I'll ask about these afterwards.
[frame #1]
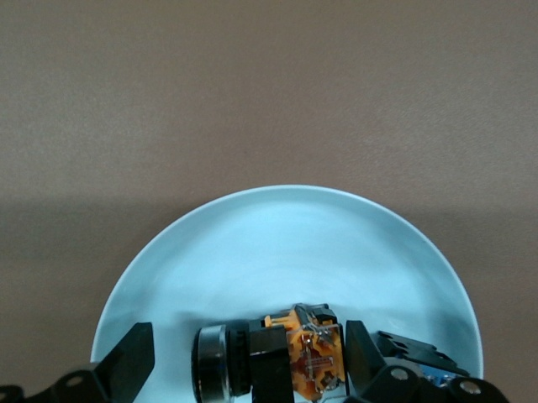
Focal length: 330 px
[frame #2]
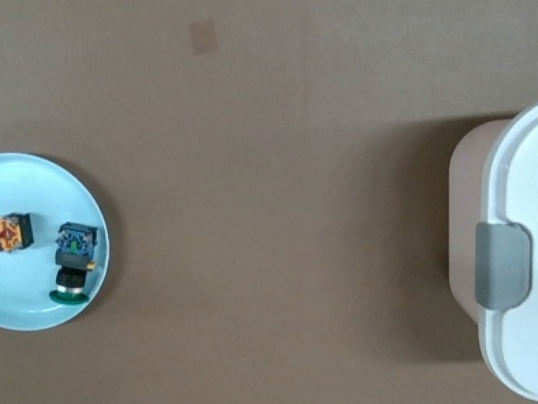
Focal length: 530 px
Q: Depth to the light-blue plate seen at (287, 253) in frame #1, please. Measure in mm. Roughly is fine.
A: about 167 mm
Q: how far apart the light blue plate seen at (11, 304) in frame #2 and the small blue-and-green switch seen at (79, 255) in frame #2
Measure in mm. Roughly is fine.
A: about 107 mm
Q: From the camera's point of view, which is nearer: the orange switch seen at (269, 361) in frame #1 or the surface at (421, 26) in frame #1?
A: the orange switch seen at (269, 361) in frame #1
